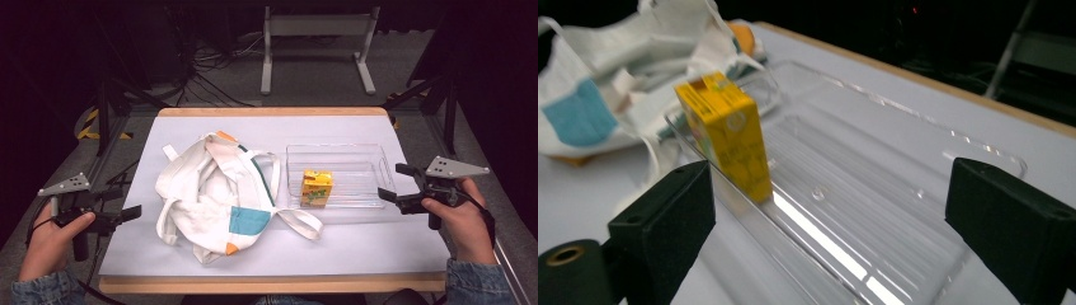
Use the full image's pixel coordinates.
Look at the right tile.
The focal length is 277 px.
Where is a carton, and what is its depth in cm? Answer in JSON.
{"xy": [725, 142], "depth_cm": 20.1}
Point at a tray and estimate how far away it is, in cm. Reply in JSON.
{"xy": [868, 191], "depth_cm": 28.5}
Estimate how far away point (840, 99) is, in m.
0.41
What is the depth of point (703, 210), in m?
0.08
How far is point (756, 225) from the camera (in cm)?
25.1
